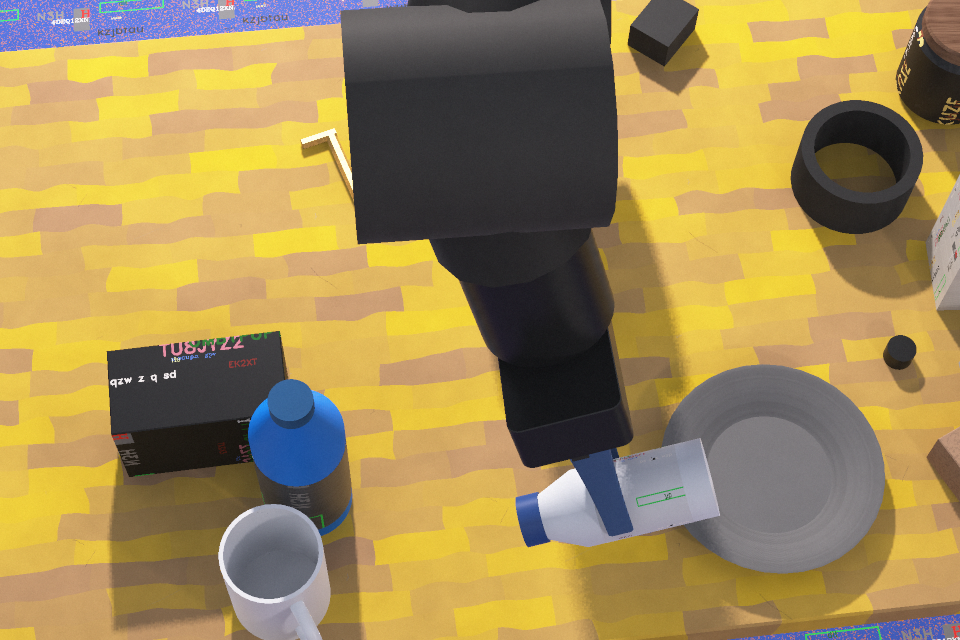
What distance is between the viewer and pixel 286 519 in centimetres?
122.6

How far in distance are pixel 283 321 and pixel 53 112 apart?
27.4cm

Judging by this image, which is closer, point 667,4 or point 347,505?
point 347,505

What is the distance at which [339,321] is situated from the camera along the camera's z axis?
54.08 inches

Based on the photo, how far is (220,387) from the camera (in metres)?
1.257

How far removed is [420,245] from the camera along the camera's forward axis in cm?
140.5

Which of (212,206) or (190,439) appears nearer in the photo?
(190,439)

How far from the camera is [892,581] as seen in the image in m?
1.288

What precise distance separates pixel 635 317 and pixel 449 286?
147 mm

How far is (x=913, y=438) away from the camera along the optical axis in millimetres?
1339

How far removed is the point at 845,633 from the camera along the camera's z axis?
6.528ft

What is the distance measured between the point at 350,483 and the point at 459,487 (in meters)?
0.085

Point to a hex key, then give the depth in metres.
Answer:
(336, 152), 1.433 metres

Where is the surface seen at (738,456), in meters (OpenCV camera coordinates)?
(0.193, 0.102, 1.325)

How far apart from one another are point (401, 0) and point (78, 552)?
1251mm

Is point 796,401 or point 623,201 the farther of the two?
point 623,201

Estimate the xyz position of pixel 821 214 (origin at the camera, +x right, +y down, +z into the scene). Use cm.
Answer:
(27.2, -8.4, 141.0)

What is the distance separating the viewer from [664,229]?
4.648 ft
